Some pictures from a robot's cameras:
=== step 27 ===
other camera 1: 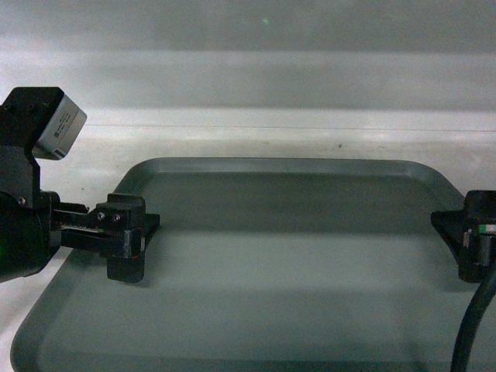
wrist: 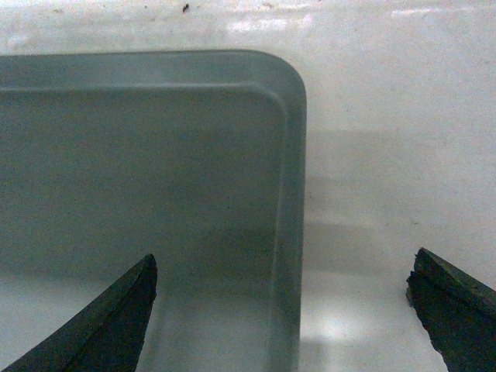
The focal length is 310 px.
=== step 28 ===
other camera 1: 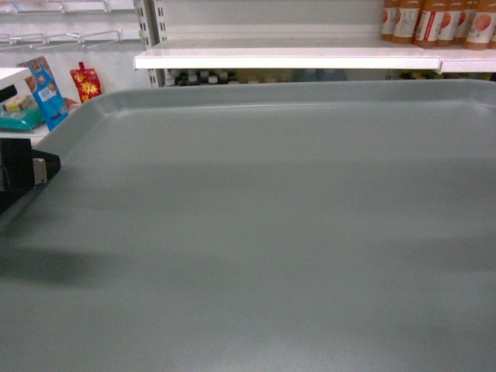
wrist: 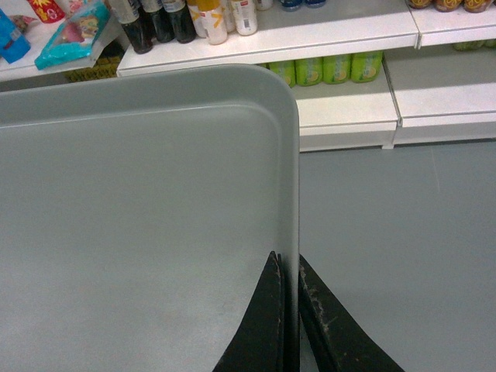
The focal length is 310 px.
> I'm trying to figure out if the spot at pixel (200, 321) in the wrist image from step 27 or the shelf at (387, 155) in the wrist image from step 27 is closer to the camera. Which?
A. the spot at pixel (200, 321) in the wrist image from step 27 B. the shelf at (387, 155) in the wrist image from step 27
A
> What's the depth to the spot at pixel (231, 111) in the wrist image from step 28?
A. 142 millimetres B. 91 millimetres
A
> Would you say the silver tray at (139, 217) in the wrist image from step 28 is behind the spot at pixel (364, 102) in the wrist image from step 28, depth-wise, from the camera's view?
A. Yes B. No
B
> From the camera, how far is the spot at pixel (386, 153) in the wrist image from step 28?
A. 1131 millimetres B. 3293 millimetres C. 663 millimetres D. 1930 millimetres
A
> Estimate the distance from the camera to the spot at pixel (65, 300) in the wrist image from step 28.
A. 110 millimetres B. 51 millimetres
A
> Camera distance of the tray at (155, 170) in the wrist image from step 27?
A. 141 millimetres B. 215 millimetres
A
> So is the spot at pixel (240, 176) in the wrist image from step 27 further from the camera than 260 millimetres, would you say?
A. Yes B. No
B
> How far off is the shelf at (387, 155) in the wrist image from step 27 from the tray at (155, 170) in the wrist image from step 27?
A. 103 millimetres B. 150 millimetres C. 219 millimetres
A
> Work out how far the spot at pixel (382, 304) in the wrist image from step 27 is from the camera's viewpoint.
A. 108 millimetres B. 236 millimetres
A
